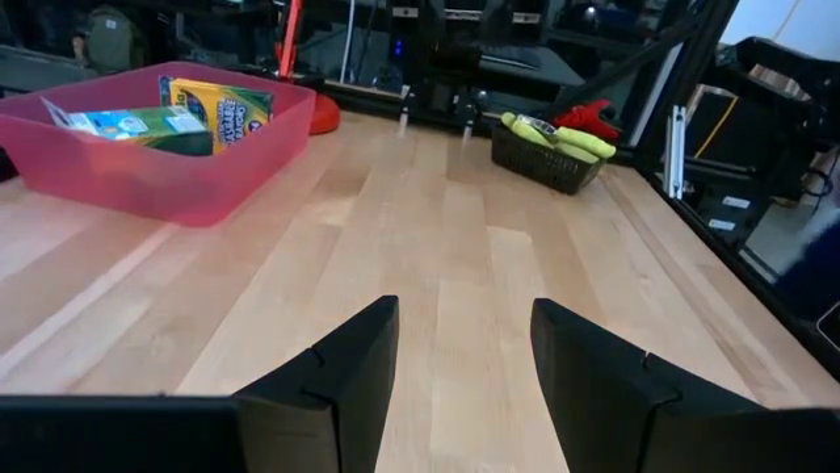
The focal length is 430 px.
Estimate depth: the pink plastic bin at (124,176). (in centimeters) Number only.
=> 33
How far do the fingertips need to slide left or right to match up with the pink plastic bin in centimeters? Number only. Count right as positive.
=> -25
